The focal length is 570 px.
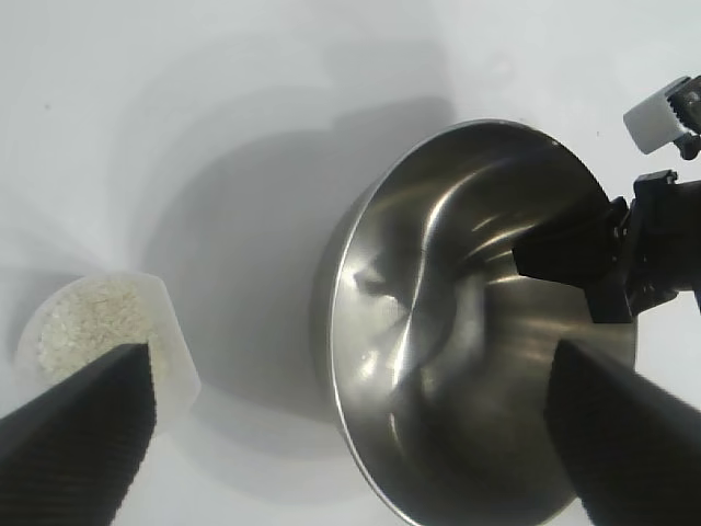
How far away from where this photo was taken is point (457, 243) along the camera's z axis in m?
0.346

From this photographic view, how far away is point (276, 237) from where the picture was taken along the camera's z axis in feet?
1.086

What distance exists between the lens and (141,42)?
321mm

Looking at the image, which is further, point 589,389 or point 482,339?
point 482,339

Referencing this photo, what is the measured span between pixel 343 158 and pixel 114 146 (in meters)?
0.130

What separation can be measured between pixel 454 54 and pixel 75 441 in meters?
0.358

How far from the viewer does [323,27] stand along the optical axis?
1.151 ft

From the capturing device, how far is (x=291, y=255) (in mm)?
334

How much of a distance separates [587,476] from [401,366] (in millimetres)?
243

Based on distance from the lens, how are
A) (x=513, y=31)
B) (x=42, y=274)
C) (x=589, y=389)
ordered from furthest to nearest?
1. (x=513, y=31)
2. (x=42, y=274)
3. (x=589, y=389)

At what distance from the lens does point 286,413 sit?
33.1cm

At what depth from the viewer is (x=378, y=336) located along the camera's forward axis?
1.128 feet

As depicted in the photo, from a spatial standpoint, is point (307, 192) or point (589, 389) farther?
point (307, 192)

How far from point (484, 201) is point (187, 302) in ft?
0.579

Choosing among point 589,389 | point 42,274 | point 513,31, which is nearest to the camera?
point 589,389

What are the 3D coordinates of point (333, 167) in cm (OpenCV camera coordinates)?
(-1.5, -5.0, 34.8)

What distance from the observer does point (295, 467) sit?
0.332 metres

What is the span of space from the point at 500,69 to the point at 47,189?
30.0cm

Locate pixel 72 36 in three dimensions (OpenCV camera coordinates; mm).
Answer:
(-153, -114, 307)

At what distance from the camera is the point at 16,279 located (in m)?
0.286

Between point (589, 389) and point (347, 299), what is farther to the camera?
point (347, 299)

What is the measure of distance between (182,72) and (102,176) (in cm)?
7.4

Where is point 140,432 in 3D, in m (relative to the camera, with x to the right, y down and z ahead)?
(-0.044, 0.037, 0.116)
